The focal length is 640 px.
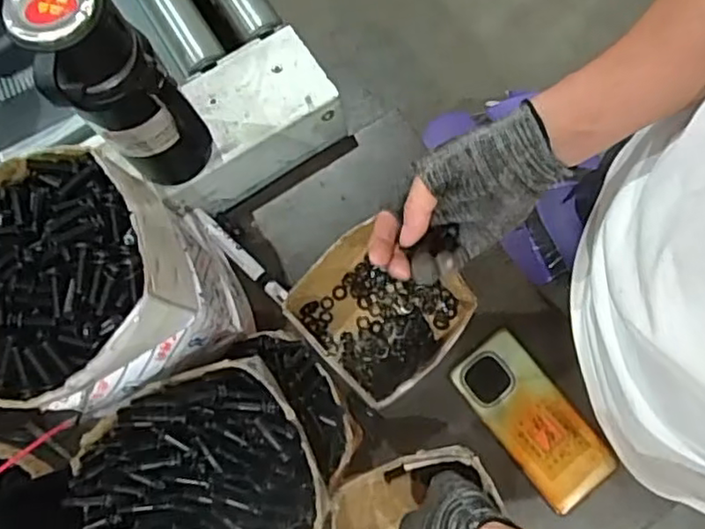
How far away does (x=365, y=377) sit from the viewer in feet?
2.097

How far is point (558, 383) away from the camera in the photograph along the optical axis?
640 millimetres

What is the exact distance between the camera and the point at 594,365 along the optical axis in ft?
1.704

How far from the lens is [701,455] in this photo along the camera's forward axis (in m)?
0.397

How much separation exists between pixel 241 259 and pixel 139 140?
178mm

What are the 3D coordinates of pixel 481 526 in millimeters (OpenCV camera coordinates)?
(93, 186, 469)

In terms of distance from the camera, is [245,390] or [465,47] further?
[465,47]

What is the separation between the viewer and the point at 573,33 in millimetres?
1432

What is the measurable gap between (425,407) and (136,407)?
0.272 meters

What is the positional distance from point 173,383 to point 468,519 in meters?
0.236

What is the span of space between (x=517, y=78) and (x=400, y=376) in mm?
1027

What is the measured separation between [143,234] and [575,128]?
0.299 meters

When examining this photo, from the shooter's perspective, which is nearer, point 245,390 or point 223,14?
point 245,390

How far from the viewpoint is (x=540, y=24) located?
4.713 ft

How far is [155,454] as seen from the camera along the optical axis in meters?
0.482

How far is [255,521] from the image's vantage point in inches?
18.17

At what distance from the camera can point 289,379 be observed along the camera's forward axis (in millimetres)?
572

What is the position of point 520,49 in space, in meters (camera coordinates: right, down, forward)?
(0.392, -0.499, 1.435)

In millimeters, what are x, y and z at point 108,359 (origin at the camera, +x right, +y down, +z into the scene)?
(-152, 58, 422)

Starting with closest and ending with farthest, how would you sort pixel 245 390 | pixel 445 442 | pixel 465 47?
pixel 245 390 → pixel 445 442 → pixel 465 47

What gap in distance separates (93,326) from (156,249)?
61mm

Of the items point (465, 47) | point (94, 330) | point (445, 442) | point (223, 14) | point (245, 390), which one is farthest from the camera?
point (465, 47)
